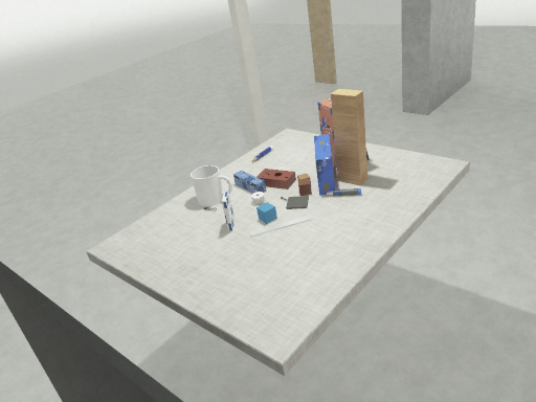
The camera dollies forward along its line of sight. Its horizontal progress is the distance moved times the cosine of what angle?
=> Around 30 deg.
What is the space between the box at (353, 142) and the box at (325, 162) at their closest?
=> Around 1.1 cm.
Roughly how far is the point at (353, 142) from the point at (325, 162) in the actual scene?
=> Around 8.6 cm.
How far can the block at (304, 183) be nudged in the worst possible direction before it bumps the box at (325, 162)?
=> Around 1.9 cm.
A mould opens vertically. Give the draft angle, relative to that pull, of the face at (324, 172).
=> Around 0 deg.
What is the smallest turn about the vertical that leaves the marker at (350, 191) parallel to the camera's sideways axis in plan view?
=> Around 10 deg.
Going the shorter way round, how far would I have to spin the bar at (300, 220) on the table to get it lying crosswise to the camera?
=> Around 15 deg.
